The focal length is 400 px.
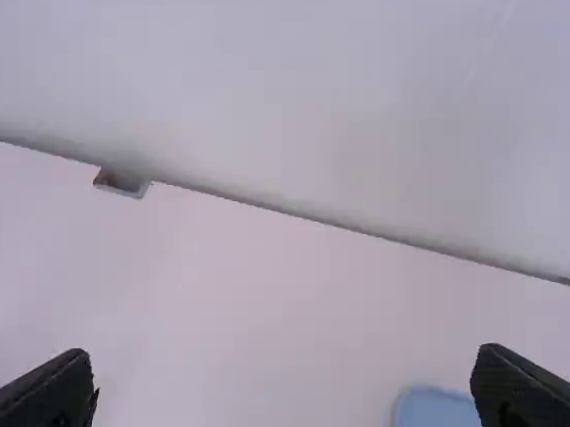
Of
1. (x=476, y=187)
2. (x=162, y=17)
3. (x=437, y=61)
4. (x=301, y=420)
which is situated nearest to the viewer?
(x=437, y=61)

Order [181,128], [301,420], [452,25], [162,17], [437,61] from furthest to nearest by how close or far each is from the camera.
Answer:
[181,128] → [301,420] → [162,17] → [437,61] → [452,25]

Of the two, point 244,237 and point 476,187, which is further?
point 244,237

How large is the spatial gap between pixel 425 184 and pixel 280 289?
19.2cm

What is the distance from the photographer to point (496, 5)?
10.92 inches

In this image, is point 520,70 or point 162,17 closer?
point 520,70

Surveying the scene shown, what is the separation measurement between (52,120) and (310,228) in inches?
13.27

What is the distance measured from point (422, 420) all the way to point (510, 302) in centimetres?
18.3

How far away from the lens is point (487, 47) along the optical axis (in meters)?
0.301

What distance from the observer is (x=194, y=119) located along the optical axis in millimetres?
428

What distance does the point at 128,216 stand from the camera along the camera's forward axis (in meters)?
0.464

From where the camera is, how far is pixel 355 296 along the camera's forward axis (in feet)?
1.452

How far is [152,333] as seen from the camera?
0.393 m

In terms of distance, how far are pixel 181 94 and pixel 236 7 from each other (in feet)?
0.381

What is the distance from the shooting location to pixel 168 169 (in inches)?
19.83

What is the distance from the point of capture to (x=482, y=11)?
283 mm

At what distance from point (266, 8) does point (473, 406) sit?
0.409 meters

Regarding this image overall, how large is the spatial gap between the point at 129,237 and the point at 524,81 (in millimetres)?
409

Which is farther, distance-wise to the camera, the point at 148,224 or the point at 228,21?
the point at 148,224

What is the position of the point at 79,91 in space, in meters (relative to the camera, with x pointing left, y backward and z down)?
(0.224, -0.434, -0.133)

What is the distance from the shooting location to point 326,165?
1.441ft

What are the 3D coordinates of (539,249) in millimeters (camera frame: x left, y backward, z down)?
(-301, -471, 43)

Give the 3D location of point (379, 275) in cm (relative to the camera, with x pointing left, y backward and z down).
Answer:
(-10.9, -46.1, 7.1)
